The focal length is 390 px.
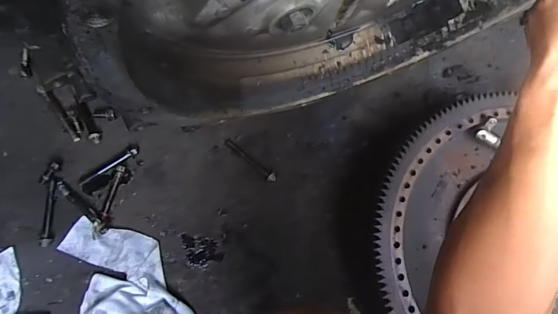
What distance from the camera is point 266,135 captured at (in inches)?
25.53

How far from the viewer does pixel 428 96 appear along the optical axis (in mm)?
714

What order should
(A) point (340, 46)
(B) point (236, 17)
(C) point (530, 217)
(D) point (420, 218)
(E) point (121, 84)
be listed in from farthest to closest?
(D) point (420, 218) → (A) point (340, 46) → (B) point (236, 17) → (C) point (530, 217) → (E) point (121, 84)

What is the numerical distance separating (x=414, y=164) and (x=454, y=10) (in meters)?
0.22

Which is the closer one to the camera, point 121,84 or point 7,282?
point 121,84

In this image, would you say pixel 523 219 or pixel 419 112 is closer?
pixel 523 219

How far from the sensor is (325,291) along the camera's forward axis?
0.64 metres

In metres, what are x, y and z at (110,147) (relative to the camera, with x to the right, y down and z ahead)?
(-0.272, -0.016, 0.633)

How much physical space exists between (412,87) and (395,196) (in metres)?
0.24

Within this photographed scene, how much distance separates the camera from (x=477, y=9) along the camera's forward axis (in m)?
0.51

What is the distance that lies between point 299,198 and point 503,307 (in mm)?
391

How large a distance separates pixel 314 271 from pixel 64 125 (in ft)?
1.51

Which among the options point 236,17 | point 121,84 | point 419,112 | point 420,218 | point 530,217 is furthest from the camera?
point 419,112

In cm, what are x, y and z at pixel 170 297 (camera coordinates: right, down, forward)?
(-16.4, 21.3, 59.2)

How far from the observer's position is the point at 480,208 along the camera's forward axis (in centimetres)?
32.7

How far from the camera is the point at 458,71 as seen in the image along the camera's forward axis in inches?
28.70

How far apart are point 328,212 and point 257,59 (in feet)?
1.01

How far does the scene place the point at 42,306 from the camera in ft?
1.93

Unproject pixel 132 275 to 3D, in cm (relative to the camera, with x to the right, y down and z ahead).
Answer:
(-22.1, 17.9, 59.1)

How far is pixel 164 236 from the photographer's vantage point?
61.7cm

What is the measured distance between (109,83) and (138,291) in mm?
452

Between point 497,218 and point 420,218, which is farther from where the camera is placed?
point 420,218

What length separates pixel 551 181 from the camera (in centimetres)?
31.6
